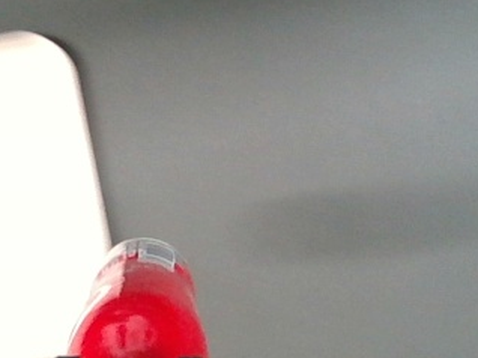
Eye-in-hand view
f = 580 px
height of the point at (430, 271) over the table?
0 mm.

